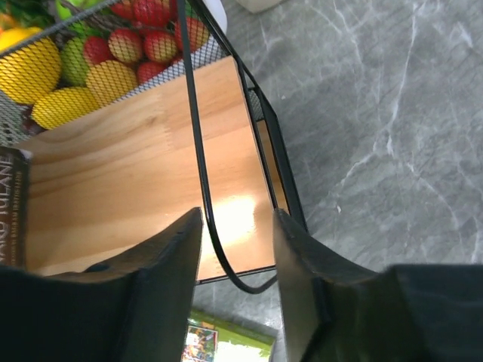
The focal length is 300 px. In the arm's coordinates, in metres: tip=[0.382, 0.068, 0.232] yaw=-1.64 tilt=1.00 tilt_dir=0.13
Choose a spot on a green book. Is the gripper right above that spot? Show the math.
Green book: at (215, 339)
Spot straight below the gripper: (263, 214)
Offset right in the picture ≈ -0.097 m
Offset up in the picture ≈ -0.153 m
Picture right, in the arm's axes = (cos(yaw), sin(yaw)) = (cos(-1.64), sin(-1.64)) = (-0.069, -0.998)
Picture up, in the arm's axes = (-sin(yaw), cos(yaw)) = (0.998, -0.069)
Move = offset right · picture right + offset up · picture up = -0.097 · (-0.069, -0.998) + (-0.153) · (0.998, -0.069) = (-0.146, 0.107) m
New position = tip + move = (0.382, 0.068) + (-0.146, 0.107) = (0.236, 0.175) m
Distance to move = √((-0.146)² + 0.107²) = 0.181 m
Lined up (within 0.02 m)? 0.181 ≥ 0.02, so no
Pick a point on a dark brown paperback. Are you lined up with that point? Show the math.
Dark brown paperback: at (13, 160)
Spot straight below the gripper: (263, 214)
Offset right in the picture ≈ -0.216 m
Offset up in the picture ≈ 0.043 m
Picture right, in the arm's axes = (cos(yaw), sin(yaw)) = (cos(-1.64), sin(-1.64)) = (-0.069, -0.998)
Picture up, in the arm's axes = (-sin(yaw), cos(yaw)) = (0.998, -0.069)
Move = offset right · picture right + offset up · picture up = -0.216 · (-0.069, -0.998) + 0.043 · (0.998, -0.069) = (0.058, 0.213) m
New position = tip + move = (0.382, 0.068) + (0.058, 0.213) = (0.440, 0.281) m
Distance to move = √(0.058² + 0.213²) = 0.221 m
Lined up (within 0.02 m)? 0.221 ≥ 0.02, so no
